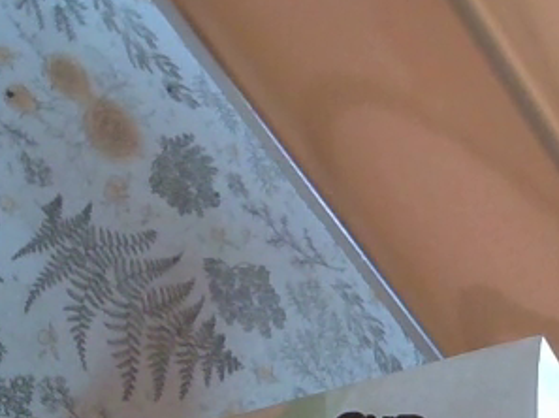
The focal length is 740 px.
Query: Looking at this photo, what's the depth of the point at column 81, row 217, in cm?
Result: 43.3 cm
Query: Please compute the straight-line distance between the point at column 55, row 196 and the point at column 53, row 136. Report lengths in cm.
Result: 3.8 cm
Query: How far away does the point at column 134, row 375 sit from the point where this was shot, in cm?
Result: 42.0 cm
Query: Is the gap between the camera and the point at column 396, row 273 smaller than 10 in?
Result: No
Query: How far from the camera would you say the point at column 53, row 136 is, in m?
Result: 0.438 m
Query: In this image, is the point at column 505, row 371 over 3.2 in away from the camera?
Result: Yes
